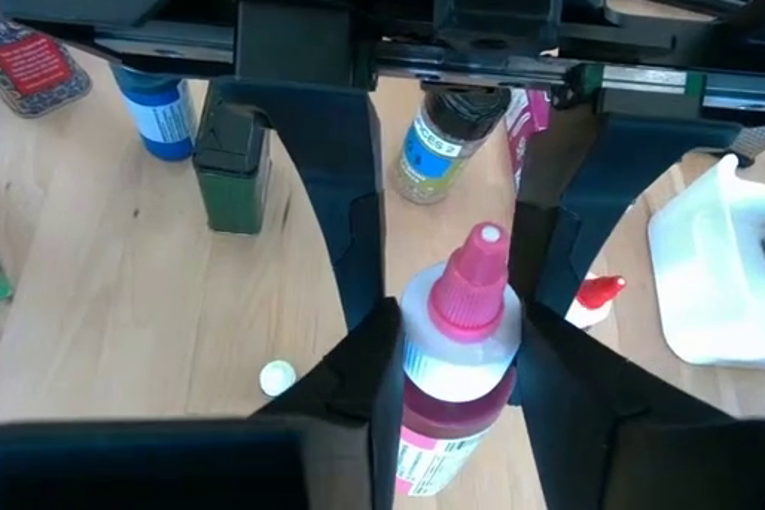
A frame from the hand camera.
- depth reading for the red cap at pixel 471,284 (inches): 3.5
